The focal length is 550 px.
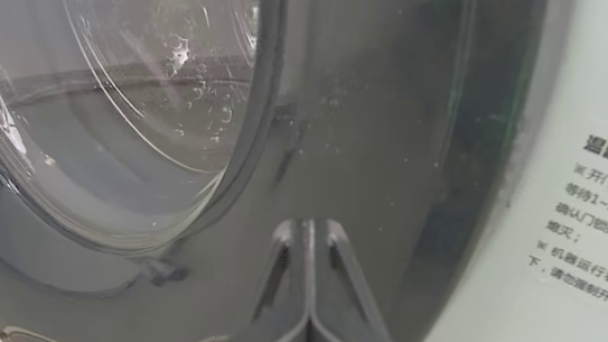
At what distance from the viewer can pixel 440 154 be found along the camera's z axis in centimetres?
14.8

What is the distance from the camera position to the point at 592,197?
15.8 cm

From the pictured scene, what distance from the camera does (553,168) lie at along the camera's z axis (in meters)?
0.162

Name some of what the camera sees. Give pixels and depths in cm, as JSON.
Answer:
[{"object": "washing machine door", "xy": [377, 62], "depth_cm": 15.2}]

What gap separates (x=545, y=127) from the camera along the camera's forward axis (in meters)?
0.160

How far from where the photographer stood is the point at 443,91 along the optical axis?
0.473ft

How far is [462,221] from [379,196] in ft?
0.080

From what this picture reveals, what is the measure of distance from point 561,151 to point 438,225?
42 millimetres

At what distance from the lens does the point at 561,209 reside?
16.3cm

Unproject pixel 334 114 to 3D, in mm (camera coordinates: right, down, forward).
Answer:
(8, -16, 163)

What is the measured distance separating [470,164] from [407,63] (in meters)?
0.031

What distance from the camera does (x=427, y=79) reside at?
0.477ft

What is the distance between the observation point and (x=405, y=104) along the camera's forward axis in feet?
0.492

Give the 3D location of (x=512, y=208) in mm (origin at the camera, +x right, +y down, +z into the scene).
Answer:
(64, 12, 170)
